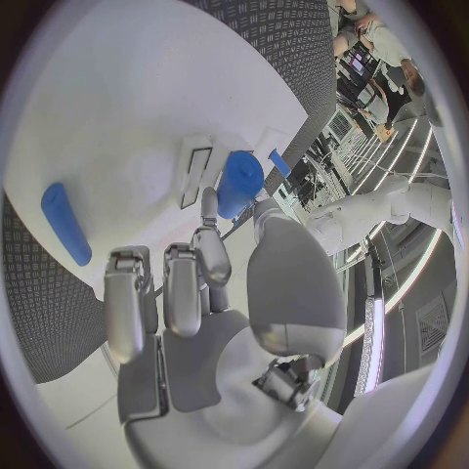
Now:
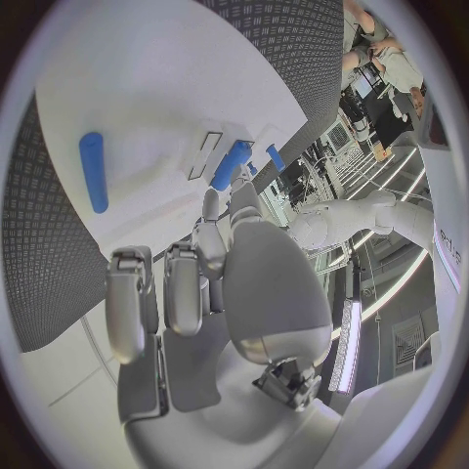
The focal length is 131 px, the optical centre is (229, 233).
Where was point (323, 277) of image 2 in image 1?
[342, 276]
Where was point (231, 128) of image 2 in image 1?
[224, 139]
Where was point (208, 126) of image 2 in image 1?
[192, 143]
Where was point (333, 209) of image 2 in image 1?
[346, 208]
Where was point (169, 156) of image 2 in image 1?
[153, 188]
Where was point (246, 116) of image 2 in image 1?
[239, 123]
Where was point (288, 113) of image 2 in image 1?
[287, 111]
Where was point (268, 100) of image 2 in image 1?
[261, 98]
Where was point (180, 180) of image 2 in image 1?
[172, 210]
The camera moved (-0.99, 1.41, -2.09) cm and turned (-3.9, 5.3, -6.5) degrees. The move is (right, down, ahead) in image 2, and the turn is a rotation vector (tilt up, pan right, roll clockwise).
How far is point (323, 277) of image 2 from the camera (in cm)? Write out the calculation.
In image 1: (342, 276)
Lens distortion: too large to triangulate
Depth ~ 200.0 cm
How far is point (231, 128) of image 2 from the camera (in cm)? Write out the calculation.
In image 1: (224, 139)
Lens distortion: too large to triangulate
Depth ~ 12.6 cm
